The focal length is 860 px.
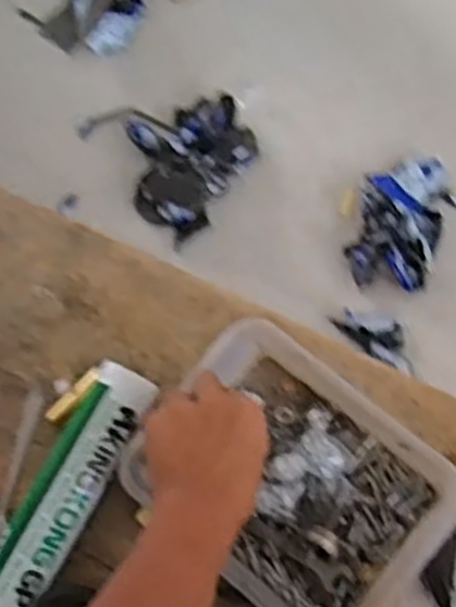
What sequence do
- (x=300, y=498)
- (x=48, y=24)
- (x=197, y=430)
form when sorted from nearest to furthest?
1. (x=197, y=430)
2. (x=300, y=498)
3. (x=48, y=24)

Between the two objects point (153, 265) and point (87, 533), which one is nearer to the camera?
point (87, 533)

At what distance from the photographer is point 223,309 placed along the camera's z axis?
0.744 metres

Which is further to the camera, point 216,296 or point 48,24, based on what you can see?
point 48,24

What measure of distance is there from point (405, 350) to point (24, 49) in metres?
0.949

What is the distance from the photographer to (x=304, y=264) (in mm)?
1444

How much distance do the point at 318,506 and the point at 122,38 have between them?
1.226m

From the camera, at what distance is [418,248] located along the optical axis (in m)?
1.413

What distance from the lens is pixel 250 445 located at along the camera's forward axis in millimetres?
603

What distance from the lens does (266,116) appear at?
1.593 meters

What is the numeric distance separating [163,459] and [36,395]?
192mm

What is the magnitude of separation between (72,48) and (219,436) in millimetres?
1293

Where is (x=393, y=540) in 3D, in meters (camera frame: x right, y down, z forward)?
(0.129, 0.184, 0.650)

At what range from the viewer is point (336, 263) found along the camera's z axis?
1459 millimetres

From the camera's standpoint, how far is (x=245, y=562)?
647 mm

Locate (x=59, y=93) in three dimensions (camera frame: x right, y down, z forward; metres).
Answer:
(-0.313, -0.395, 1.678)

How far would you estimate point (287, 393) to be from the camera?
0.703 meters

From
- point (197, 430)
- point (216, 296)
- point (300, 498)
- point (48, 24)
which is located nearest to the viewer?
point (197, 430)

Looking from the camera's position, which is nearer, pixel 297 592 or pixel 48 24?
pixel 297 592

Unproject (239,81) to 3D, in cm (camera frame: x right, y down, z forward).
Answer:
(2.5, -40.7, 159.9)

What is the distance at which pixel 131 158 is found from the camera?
1.579 meters

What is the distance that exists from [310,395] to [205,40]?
1084 mm

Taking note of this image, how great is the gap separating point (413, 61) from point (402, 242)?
1.413 feet
